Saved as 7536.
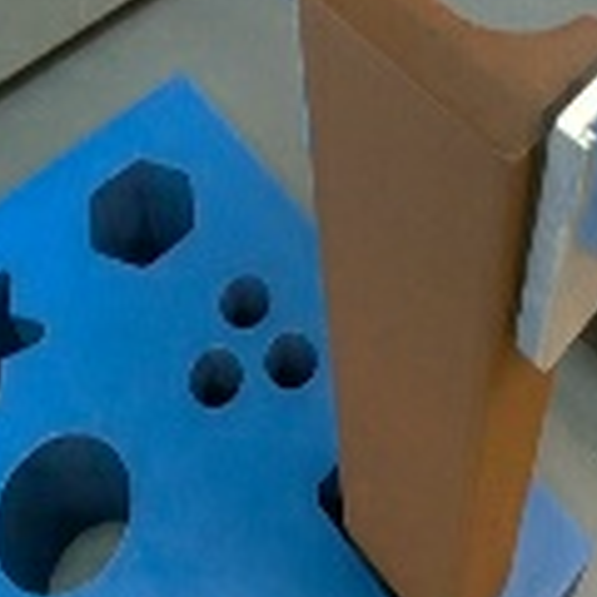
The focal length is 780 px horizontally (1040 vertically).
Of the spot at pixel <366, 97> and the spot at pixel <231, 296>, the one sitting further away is the spot at pixel <231, 296>.
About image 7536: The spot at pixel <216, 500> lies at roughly 25.2 cm from the camera.
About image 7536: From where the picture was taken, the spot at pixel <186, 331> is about 28.4 cm away.
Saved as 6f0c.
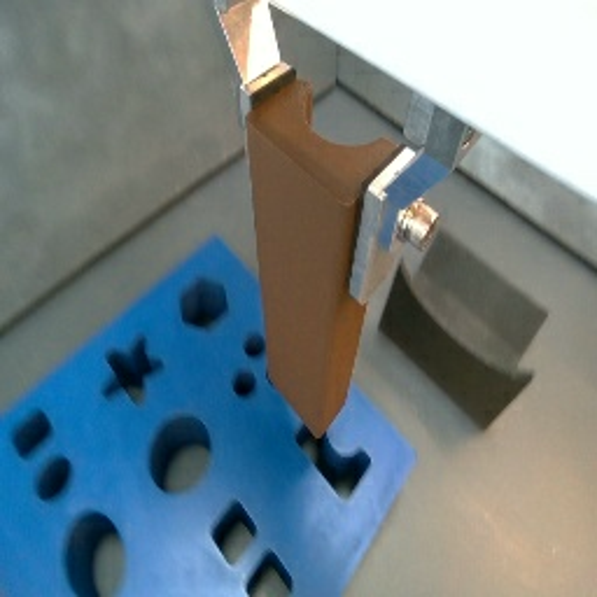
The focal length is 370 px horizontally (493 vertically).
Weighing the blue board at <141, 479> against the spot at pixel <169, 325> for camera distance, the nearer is the blue board at <141, 479>.
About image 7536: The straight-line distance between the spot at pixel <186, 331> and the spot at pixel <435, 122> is 17.8 cm.
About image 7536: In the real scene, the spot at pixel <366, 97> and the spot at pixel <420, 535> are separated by 9.5 cm, point to point.
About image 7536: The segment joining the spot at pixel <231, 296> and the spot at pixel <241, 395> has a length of 3.8 cm.
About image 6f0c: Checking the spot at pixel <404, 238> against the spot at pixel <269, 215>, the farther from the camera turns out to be the spot at pixel <269, 215>.
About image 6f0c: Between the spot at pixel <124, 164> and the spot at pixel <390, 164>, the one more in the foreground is the spot at pixel <390, 164>.
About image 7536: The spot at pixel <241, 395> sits 26.9 cm from the camera.
